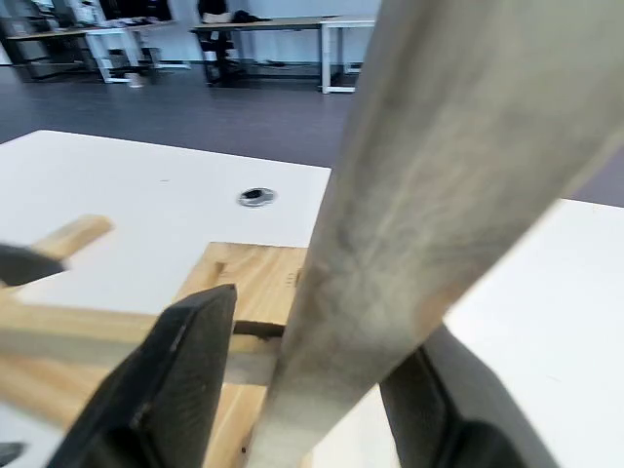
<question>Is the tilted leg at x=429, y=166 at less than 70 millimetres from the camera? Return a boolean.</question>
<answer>True</answer>
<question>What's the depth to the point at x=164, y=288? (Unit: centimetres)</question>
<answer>30.0 centimetres.</answer>
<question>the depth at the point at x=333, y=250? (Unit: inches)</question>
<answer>2.1 inches.</answer>
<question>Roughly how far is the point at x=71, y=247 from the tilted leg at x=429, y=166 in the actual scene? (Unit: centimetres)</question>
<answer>42.7 centimetres.</answer>
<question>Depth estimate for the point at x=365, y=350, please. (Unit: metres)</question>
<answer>0.064 metres.</answer>
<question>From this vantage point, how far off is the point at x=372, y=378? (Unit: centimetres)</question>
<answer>7.1 centimetres.</answer>
